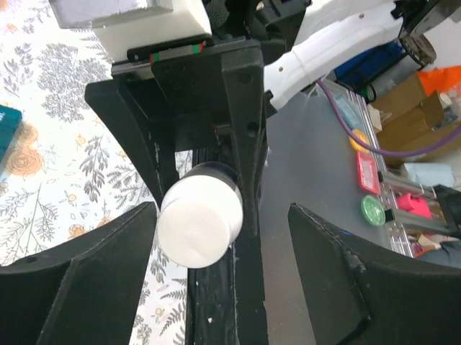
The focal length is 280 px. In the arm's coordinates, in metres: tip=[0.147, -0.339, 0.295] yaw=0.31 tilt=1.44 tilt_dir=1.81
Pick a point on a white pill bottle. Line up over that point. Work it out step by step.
White pill bottle: at (200, 218)
Where the gripper would land: (222, 209)
Gap right in the picture ≈ -0.012 m
Gap up in the picture ≈ -0.008 m
Picture right, in the arm's axes = (cos(yaw), sin(yaw)) = (cos(0.31), sin(0.31)) = (0.952, 0.305)
Picture up, in the arm's axes = (-sin(yaw), cos(yaw)) = (-0.305, 0.952)
Move = gap right × picture right + gap up × picture up = -0.012 × (0.952, 0.305) + (-0.008) × (-0.305, 0.952) = (-0.009, -0.011) m
New position = tip + move = (0.147, -0.339) + (-0.009, -0.011) = (0.138, -0.350) m
Distance to move = √((-0.009)² + (-0.011)²) = 0.014 m
Lined up to begin with (within 0.02 m)? 0.014 < 0.02, so yes
